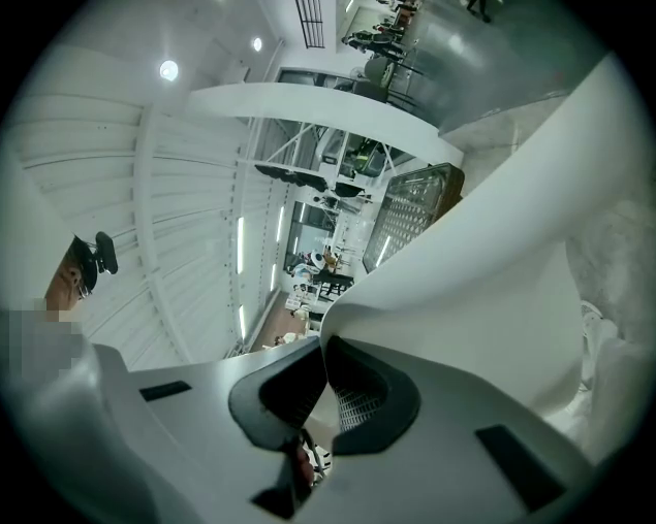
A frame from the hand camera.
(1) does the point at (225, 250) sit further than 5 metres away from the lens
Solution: nope
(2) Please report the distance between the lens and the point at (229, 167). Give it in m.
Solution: It's roughly 2.32 metres from the lens.
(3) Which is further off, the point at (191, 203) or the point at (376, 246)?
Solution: the point at (191, 203)
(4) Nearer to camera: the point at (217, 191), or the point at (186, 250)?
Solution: The nearer one is the point at (186, 250).
